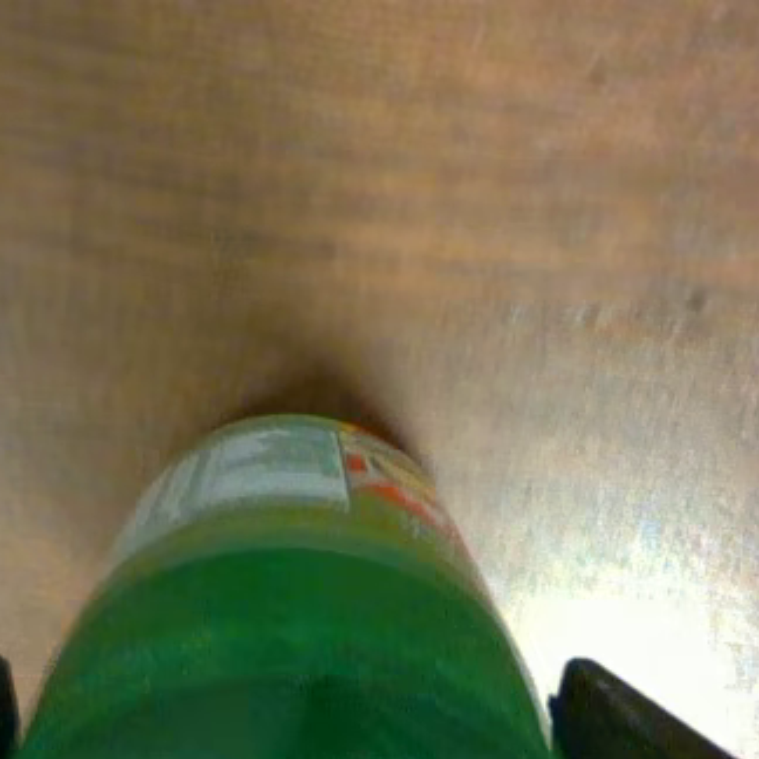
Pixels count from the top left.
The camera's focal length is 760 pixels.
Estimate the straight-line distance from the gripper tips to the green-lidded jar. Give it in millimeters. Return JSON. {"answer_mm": 26}
